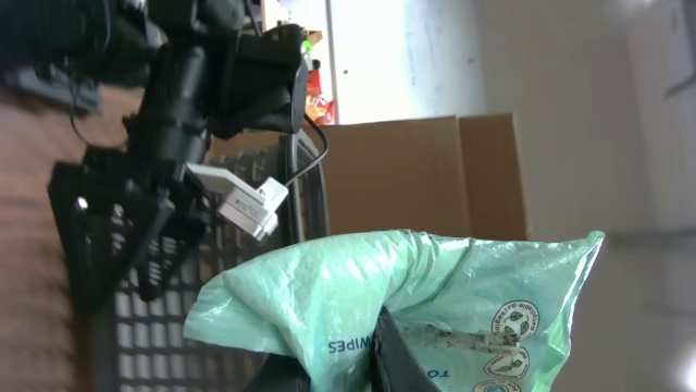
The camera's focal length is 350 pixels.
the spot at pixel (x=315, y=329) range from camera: 2.8 in.
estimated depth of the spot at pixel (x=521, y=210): 32.9 in.
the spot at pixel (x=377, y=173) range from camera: 34.7 in.
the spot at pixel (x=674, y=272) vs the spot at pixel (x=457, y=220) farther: The spot at pixel (x=674, y=272).
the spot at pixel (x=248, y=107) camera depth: 10.8 in.
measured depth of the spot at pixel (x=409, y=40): 88.6 in.
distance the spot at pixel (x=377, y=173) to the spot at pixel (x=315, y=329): 32.3 in.
